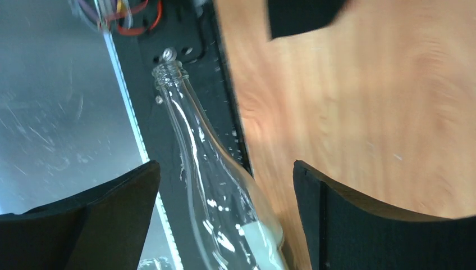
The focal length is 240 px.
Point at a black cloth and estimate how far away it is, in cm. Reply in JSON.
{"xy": [298, 16], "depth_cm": 20.9}
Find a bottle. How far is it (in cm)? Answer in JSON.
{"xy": [238, 235], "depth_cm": 27.7}
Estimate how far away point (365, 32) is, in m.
0.201
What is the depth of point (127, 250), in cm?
10.4
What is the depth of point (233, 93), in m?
0.248
